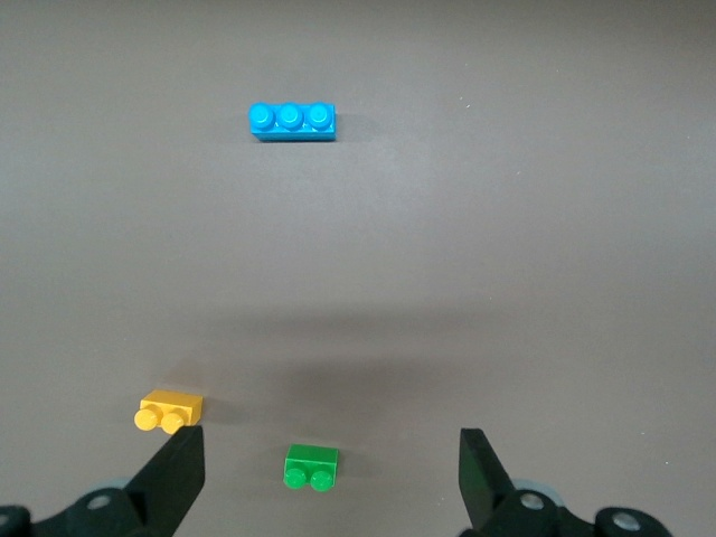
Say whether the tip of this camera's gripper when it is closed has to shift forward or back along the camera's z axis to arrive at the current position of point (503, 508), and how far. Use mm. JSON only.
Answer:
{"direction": "back", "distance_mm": 59}

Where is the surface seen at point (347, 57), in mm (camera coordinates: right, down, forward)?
(-17, -257, 514)

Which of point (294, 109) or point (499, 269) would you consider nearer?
point (294, 109)

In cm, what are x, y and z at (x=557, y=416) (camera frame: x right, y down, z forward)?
(25.8, 18.8, 56.6)

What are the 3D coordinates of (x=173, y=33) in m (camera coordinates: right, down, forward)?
(-0.222, -0.285, 0.509)

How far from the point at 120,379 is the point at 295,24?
19.43 inches

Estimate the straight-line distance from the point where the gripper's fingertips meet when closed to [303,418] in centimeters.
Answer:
42.4

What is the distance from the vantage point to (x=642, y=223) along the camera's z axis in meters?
0.538

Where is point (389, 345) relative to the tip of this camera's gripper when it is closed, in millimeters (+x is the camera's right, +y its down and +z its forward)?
(47, 29, 389)

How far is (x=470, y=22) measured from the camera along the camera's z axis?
0.510 metres

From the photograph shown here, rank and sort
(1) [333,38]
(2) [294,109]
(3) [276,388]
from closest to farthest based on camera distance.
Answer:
(2) [294,109]
(1) [333,38]
(3) [276,388]

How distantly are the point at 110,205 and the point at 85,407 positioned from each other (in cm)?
26.5

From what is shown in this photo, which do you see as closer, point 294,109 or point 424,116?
point 294,109

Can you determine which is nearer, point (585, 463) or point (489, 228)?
point (489, 228)

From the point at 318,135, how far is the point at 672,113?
0.431 meters

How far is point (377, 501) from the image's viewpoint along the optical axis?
578mm

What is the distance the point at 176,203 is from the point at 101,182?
0.310 feet

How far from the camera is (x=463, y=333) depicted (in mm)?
552

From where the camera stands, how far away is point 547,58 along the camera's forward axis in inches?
20.29

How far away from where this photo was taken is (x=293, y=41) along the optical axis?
511 millimetres

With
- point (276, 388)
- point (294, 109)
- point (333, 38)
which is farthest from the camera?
point (276, 388)

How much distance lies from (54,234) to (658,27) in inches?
30.50

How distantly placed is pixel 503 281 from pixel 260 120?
0.347 m

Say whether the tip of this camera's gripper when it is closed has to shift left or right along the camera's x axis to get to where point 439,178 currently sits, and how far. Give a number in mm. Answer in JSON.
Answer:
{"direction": "right", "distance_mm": 105}

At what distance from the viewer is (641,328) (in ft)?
1.812

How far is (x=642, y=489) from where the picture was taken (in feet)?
1.897

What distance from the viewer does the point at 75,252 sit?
1.760ft
